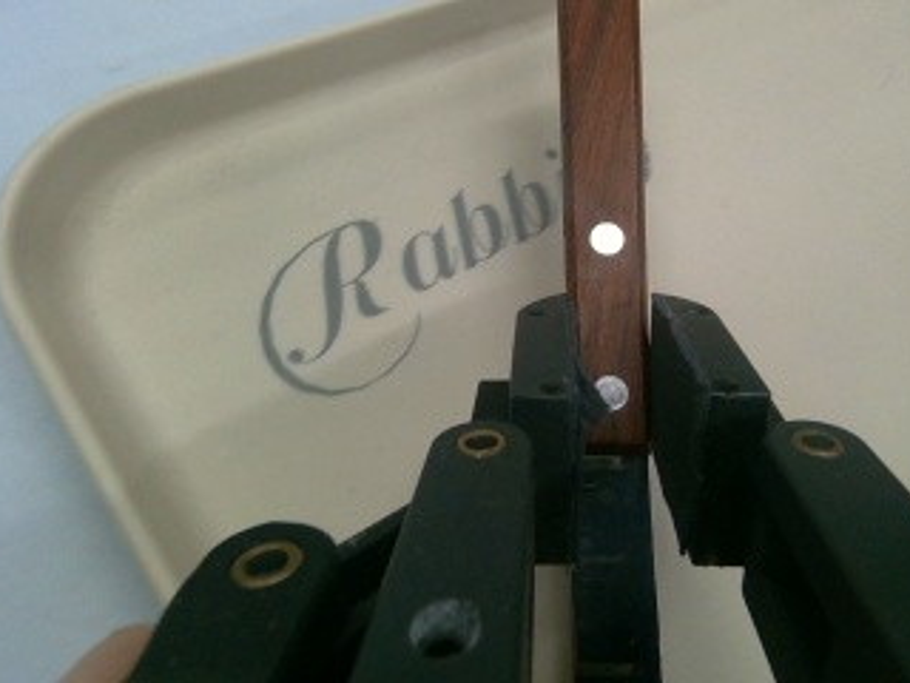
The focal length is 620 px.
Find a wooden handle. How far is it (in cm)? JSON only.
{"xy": [592, 78], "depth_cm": 10.2}
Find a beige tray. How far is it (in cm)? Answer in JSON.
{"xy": [902, 143], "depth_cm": 18.0}
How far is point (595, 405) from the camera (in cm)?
9.9
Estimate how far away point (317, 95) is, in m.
0.133
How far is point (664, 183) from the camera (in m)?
0.151
